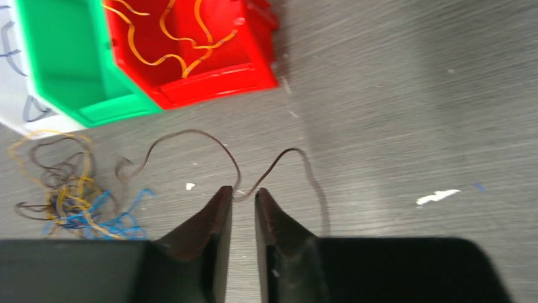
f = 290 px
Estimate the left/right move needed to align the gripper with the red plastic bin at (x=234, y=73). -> 0.007 m to the left
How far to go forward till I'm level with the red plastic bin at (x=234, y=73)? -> 0.120 m
